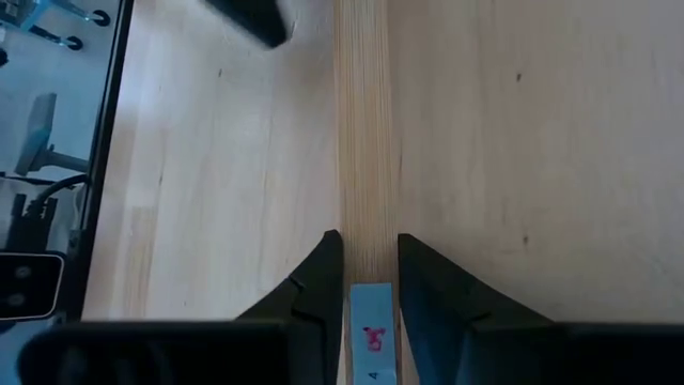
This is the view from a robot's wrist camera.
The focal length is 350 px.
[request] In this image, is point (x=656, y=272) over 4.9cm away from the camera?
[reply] Yes
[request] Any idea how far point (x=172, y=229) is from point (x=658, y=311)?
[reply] 18.4cm
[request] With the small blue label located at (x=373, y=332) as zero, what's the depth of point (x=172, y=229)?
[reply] 8.8cm
